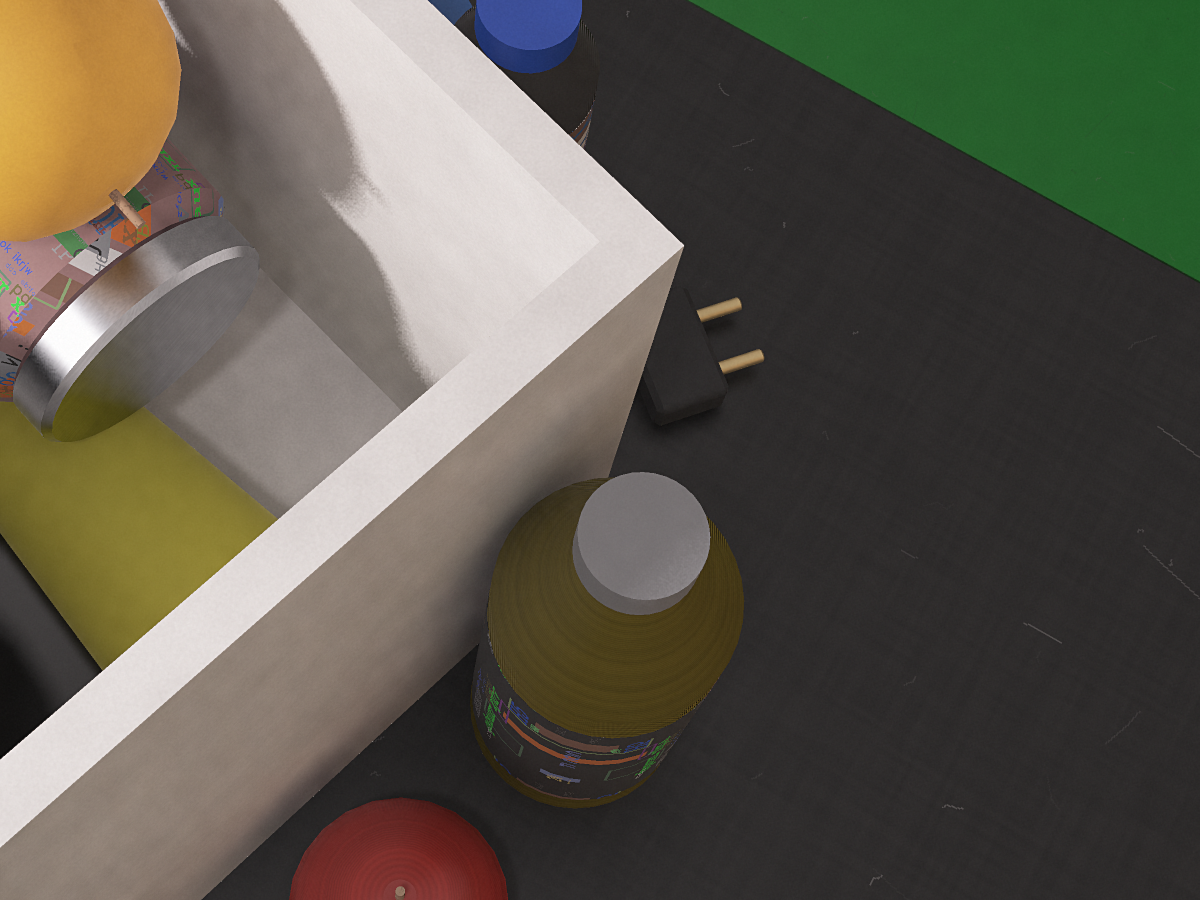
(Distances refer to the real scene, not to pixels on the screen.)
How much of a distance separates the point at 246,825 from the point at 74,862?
0.412 feet

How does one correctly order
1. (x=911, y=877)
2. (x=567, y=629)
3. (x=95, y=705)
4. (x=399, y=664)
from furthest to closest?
(x=911, y=877), (x=399, y=664), (x=567, y=629), (x=95, y=705)

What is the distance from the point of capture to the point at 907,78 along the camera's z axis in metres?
1.749

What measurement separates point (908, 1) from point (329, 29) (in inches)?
54.03

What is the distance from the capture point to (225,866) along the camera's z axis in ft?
1.929

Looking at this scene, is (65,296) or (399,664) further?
(399,664)

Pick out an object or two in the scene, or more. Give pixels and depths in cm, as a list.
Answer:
- bottle (602,637): 48.5 cm

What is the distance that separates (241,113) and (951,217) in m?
0.253

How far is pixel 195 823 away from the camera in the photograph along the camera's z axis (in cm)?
50.8

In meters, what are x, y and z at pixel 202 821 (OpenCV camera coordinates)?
(-0.098, 0.092, 0.513)

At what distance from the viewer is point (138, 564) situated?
55.6 cm

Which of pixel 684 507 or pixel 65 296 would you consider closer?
pixel 684 507

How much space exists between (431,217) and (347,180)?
0.040 m

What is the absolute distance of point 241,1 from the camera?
0.504 metres

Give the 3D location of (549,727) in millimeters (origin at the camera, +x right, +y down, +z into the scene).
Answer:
(-13, 70, 526)

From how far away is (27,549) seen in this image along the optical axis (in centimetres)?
57.2

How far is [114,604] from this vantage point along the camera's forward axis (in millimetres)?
557

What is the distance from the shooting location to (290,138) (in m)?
0.549
